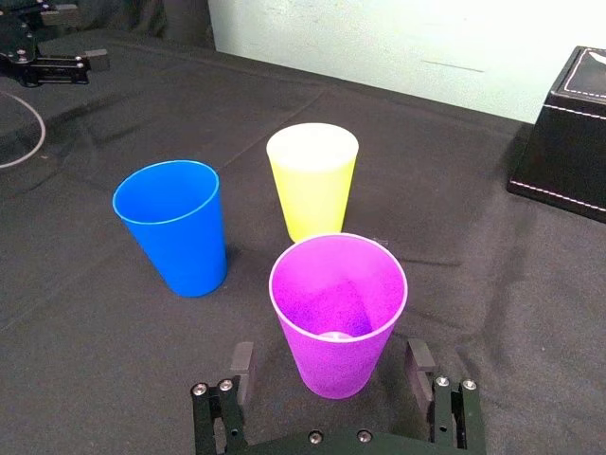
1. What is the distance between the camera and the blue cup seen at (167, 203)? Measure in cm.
around 26.4 cm
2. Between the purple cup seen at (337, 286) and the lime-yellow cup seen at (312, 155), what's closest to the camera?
the purple cup
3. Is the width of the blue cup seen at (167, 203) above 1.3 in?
yep
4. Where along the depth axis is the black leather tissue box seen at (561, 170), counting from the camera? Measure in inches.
around 12.1 in
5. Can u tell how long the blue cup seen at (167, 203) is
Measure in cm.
around 8.9 cm
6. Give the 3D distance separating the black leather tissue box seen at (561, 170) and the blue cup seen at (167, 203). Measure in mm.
around 316 mm
